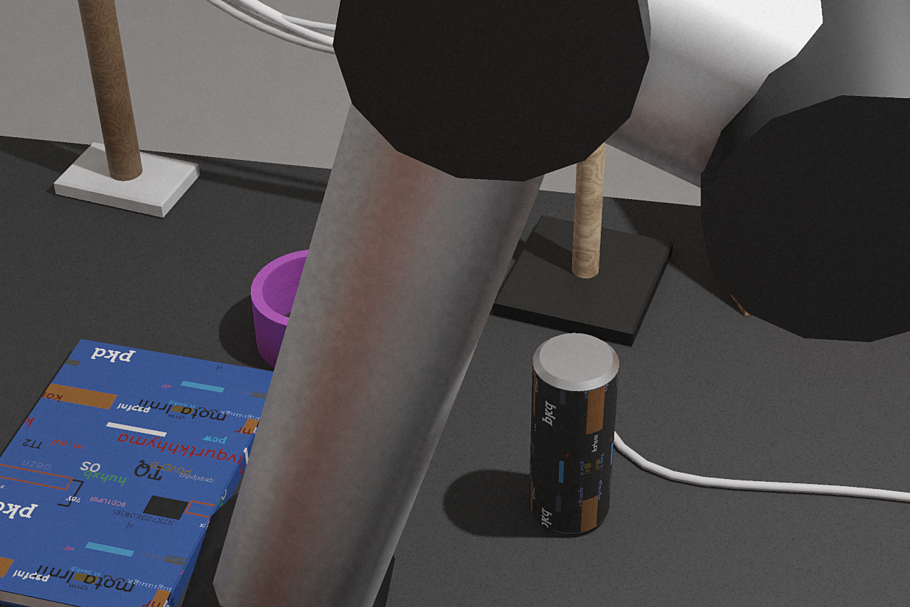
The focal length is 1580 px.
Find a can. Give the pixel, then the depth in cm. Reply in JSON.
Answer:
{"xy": [572, 431], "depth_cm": 96.8}

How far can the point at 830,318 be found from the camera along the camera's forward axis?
582 millimetres

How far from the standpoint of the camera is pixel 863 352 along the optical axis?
1167 millimetres

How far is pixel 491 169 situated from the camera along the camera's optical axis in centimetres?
56.9

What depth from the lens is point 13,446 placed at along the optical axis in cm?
108.1

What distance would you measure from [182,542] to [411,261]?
45.3 centimetres

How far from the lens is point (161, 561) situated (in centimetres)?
99.9

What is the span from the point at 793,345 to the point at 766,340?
0.066 ft

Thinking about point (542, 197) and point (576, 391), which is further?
point (542, 197)

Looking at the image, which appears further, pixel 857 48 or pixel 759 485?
pixel 759 485

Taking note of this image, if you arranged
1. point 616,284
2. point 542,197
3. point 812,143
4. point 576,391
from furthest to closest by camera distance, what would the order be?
1. point 542,197
2. point 616,284
3. point 576,391
4. point 812,143

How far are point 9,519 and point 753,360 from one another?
53.7 centimetres

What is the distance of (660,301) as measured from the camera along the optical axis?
47.85 inches

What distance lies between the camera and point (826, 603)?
98.4 centimetres

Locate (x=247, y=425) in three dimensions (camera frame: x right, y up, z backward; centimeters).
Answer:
(-14.4, -8.5, -109.4)

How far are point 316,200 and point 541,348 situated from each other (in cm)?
40.9

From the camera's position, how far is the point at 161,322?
1.204 m

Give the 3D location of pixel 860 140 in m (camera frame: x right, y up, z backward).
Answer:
(0.137, 0.055, -0.532)
